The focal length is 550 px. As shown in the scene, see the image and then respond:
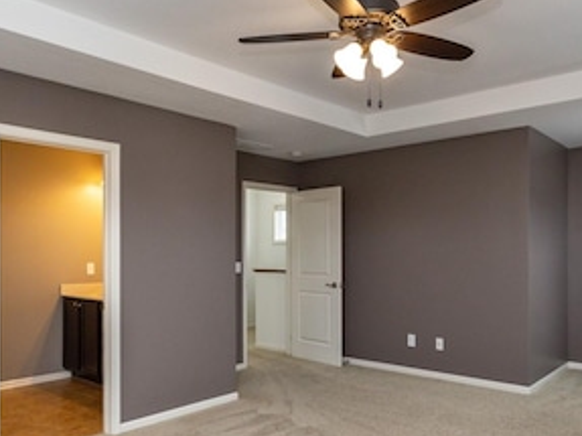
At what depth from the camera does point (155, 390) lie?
13.6 ft

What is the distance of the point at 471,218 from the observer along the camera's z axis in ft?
17.7

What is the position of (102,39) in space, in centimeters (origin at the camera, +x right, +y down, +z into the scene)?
(-109, -101, 337)

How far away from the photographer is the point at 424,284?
18.8 ft

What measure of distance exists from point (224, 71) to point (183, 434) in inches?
103

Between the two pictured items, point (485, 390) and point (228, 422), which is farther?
point (485, 390)

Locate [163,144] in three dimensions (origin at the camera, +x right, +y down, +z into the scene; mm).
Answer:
(-989, -541, 4399)

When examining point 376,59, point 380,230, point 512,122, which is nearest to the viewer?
point 376,59

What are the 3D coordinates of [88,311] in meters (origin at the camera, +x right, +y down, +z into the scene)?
(-1.95, 0.92, 5.26)

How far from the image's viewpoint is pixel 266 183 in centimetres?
660

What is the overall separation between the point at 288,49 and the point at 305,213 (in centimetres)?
318

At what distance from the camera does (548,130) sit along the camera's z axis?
17.2ft

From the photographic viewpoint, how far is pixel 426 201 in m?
5.76

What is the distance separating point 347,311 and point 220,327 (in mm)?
2142

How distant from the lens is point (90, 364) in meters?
5.26

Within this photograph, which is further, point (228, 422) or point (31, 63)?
point (228, 422)

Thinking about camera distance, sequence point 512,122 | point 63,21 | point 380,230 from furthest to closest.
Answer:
point 380,230, point 512,122, point 63,21

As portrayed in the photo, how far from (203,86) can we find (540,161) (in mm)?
3293

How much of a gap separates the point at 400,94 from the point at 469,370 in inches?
107

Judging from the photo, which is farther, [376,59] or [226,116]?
[226,116]

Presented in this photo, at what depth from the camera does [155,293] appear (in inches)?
167

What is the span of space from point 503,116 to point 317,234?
2.60 meters

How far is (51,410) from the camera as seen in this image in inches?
175
